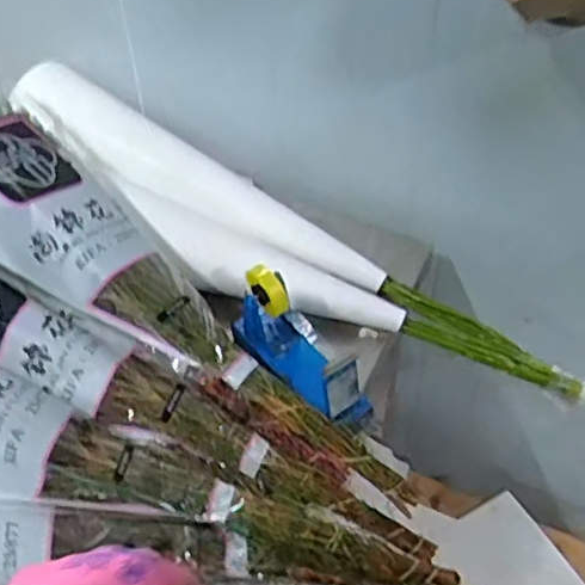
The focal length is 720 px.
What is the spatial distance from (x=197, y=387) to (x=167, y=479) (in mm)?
128

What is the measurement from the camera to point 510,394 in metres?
1.172

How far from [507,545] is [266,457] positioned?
0.701m

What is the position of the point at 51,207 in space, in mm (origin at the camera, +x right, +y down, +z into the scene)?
(-261, -93, 782)

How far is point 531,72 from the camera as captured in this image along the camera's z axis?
0.770 m

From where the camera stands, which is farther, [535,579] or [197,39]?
[535,579]

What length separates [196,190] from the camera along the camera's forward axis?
965mm

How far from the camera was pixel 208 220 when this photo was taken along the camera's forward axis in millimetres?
954

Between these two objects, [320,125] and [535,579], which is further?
[535,579]

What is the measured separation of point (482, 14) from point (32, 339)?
0.578 m

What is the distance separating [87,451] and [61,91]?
0.520 m

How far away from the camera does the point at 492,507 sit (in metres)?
1.280

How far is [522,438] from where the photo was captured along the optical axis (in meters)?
1.259

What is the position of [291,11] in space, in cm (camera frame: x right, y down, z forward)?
(-0.1, -34.0, 86.8)

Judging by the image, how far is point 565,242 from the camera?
0.958 metres

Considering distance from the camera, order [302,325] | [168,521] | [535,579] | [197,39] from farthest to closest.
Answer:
[535,579], [197,39], [302,325], [168,521]

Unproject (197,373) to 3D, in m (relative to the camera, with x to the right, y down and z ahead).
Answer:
(-0.106, 0.090, 0.805)

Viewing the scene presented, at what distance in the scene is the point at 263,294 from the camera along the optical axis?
79.5 centimetres

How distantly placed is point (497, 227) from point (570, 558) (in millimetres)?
612

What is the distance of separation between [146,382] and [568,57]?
53.4cm

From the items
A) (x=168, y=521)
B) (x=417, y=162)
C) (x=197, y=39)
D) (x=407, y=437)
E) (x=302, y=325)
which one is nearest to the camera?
(x=168, y=521)

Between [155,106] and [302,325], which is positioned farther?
[155,106]

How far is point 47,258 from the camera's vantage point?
0.779 m
